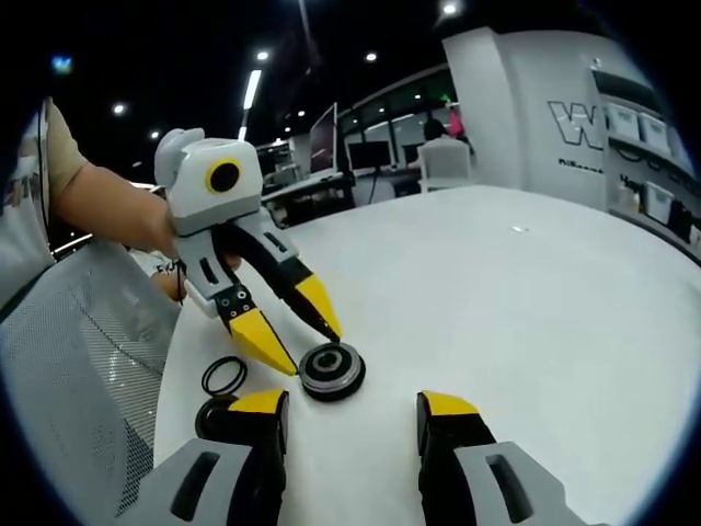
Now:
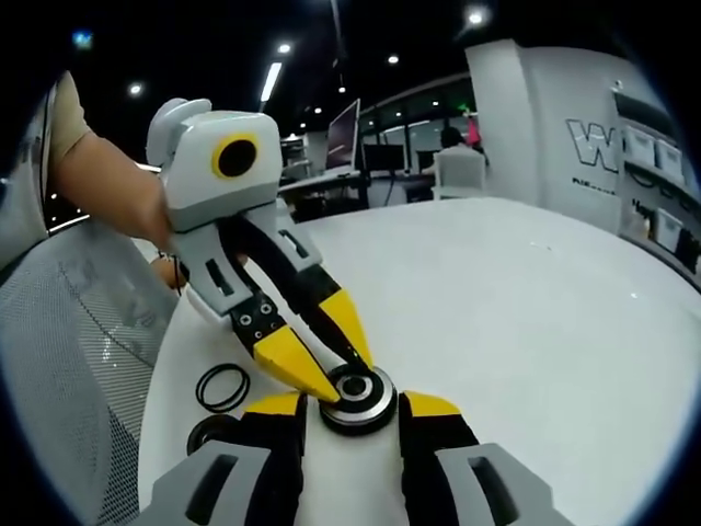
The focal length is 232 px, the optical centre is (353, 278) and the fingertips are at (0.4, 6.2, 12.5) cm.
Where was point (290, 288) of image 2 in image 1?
[274, 278]
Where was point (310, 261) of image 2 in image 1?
[288, 254]
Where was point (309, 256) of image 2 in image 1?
[287, 251]
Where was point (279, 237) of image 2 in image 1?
[264, 238]
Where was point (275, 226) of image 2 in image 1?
[260, 229]
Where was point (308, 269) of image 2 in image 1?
[287, 260]
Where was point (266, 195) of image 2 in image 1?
[250, 206]
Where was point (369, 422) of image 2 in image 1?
[341, 388]
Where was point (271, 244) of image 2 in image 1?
[257, 244]
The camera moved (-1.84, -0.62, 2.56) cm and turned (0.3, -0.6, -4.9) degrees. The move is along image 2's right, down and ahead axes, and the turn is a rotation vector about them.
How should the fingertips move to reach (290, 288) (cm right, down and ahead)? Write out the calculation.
Same point in image 1: (274, 278)
Lens distortion: too large to triangulate
Depth by eye ≈ 13.3 cm
Right of the camera = (x − centre x) × depth ÷ focal length = (290 − 353) × 13.3 ÷ 232 = -3.6 cm
Down from the camera = (y − centre y) × depth ÷ focal length = (288 − 278) × 13.3 ÷ 232 = 0.6 cm
From the fingertips = (right, down, depth) − fingertips = (-3.6, 0.6, 13.3) − (0.4, 6.2, 12.5) = (-4.0, -5.6, 0.8) cm
Between the fingers? no
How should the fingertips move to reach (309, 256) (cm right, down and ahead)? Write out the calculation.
Same point in image 1: (287, 251)
Lens distortion: too large to triangulate
Depth by eye ≈ 13.6 cm
Right of the camera = (x − centre x) × depth ÷ focal length = (309 − 353) × 13.6 ÷ 232 = -2.6 cm
Down from the camera = (y − centre y) × depth ÷ focal length = (256 − 278) × 13.6 ÷ 232 = -1.3 cm
From the fingertips = (right, down, depth) − fingertips = (-2.6, -1.3, 13.6) − (0.4, 6.2, 12.5) = (-3.0, -7.5, 1.1) cm
Between the fingers? no
